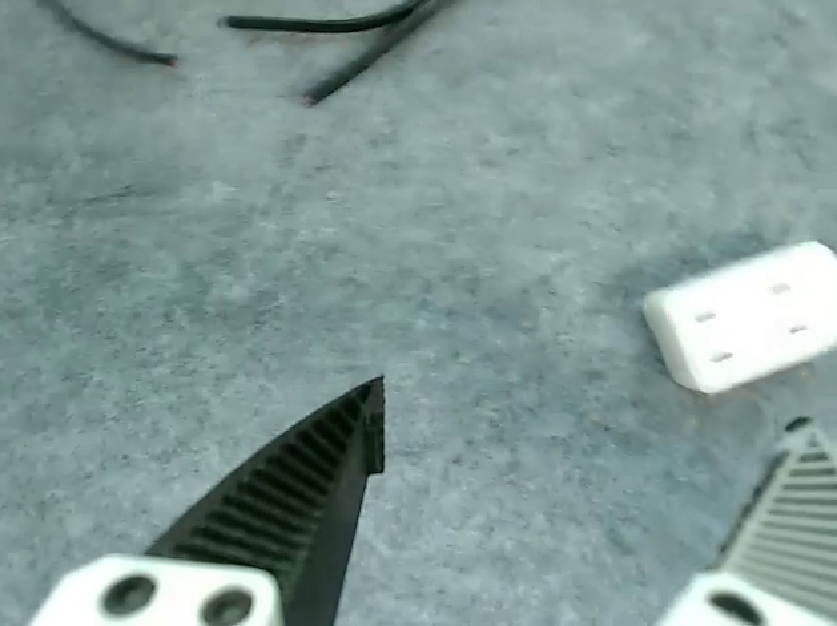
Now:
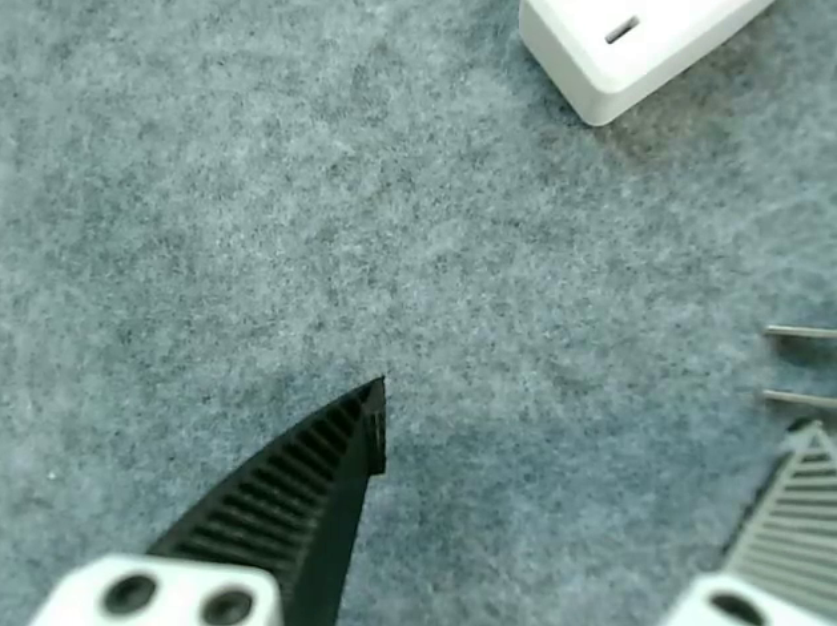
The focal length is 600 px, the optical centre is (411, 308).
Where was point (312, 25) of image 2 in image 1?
[495, 246]
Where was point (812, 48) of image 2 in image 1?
[828, 370]
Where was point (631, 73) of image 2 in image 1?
[717, 382]
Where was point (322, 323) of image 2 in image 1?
[455, 458]
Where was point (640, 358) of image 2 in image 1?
[667, 538]
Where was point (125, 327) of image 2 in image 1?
hidden
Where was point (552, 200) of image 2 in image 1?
[636, 419]
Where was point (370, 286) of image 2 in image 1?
[495, 442]
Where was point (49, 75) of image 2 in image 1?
[277, 213]
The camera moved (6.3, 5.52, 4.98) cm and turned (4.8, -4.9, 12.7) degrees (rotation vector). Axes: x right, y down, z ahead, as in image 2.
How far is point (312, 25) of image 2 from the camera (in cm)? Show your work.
Match in image 1: (495, 246)
Lens distortion: small
Without the rotation = (495, 246) rotated by (-4.8, 4.9, -12.7) degrees = (537, 273)
Parallax in y = 273 − 25 = 248 px
Pixels from centre = 273 − 308 = -35 px
Depth = (focal length × move down − pixels from centre × move ahead) ÷ parallax = (600 × 5.52 − (-35) × 4.98) ÷ 248 = (3312 − (-174.3)) ÷ 248 = 3486.3 ÷ 248 = 14.1 cm
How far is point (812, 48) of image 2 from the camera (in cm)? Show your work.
Match in image 1: (828, 370)
Lens distortion: small
Without the rotation = (828, 370) rotated by (-4.8, 4.9, -12.7) degrees = (921, 320)
Parallax in y = 320 − 48 = 272 px
Pixels from centre = 320 − 308 = 12 px
Depth = (focal length × move down − pixels from centre × move ahead) ÷ parallax = (600 × 5.52 − 12 × 4.98) ÷ 272 = (3312 − 59.76) ÷ 272 = 3252.24 ÷ 272 = 12.0 cm
